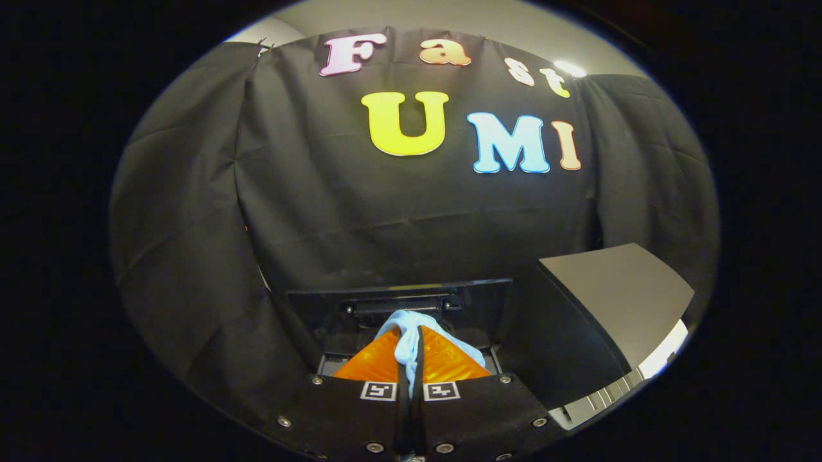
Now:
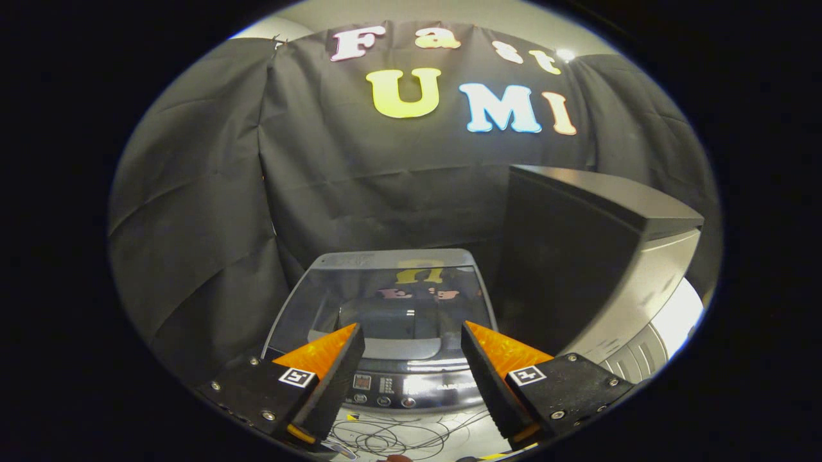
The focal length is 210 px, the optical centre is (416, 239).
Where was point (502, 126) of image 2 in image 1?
[511, 166]
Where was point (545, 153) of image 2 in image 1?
[550, 194]
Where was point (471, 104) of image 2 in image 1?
[479, 138]
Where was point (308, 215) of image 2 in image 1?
[302, 270]
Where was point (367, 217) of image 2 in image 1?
[366, 269]
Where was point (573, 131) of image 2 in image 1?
[578, 165]
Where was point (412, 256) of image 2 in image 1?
hidden
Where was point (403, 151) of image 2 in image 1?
[404, 196]
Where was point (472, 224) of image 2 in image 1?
[474, 271]
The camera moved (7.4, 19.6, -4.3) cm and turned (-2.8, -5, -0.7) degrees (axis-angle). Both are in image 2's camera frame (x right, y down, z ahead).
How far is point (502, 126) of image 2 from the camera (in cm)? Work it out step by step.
Same point in image 1: (511, 166)
Lens distortion: too large to triangulate
Estimated depth ≈ 74.0 cm
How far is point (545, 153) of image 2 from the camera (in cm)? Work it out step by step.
Same point in image 1: (550, 194)
Lens distortion: too large to triangulate
Estimated depth ≈ 77.4 cm
